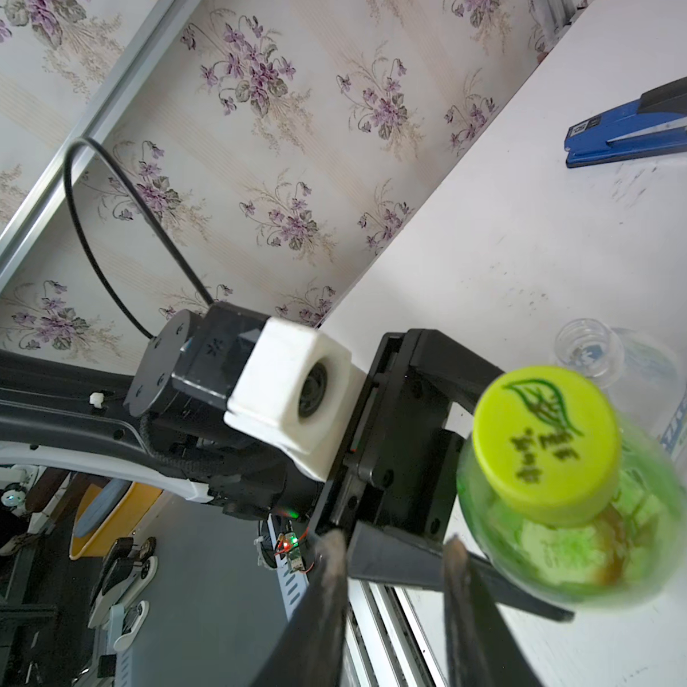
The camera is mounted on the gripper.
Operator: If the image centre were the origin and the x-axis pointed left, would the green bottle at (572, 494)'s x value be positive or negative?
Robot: negative
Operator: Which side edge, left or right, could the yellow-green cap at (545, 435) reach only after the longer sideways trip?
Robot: left
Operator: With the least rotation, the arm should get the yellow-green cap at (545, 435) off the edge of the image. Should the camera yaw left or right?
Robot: left
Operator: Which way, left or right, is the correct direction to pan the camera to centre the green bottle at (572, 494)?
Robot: right
